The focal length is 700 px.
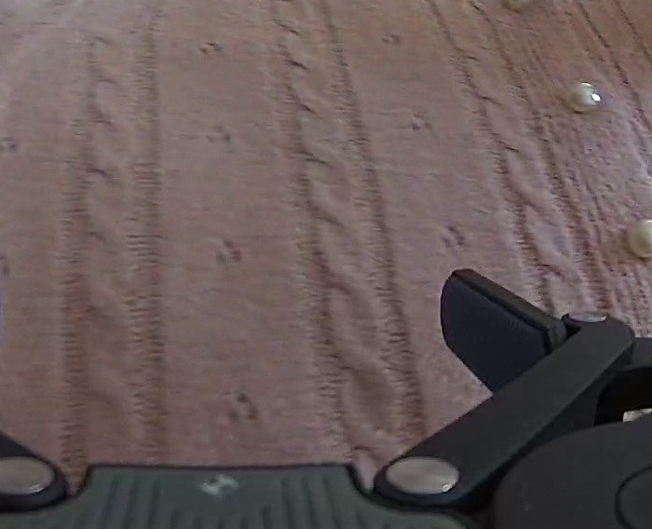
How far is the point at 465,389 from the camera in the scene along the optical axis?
193mm

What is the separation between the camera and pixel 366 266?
0.21 metres

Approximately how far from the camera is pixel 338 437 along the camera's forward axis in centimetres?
18.4

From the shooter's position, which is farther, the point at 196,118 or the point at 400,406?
the point at 196,118

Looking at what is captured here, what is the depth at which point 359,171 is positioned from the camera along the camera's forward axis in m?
0.23

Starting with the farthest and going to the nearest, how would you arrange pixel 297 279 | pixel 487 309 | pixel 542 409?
pixel 297 279
pixel 487 309
pixel 542 409

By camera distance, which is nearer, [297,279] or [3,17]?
[297,279]

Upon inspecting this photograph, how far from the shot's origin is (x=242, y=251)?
21.2 cm

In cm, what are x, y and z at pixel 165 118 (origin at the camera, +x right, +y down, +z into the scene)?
(-5.8, -5.2, 24.1)

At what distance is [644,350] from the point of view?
0.10m

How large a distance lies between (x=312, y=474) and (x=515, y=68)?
0.24 m

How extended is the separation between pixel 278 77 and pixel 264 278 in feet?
0.30

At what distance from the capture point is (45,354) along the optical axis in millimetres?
186

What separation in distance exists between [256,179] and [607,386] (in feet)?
0.51

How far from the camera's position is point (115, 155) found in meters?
0.23

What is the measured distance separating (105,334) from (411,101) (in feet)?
0.46

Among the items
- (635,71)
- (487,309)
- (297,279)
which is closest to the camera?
(487,309)

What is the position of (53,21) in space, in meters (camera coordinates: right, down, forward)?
(-0.116, -0.102, 0.267)

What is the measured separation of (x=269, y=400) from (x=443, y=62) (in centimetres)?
15.6

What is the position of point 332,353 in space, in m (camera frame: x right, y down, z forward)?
(0.002, 0.025, 0.197)

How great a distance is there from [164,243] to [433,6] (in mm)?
166

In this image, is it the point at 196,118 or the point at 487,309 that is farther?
the point at 196,118

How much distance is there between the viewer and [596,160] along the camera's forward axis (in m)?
0.24
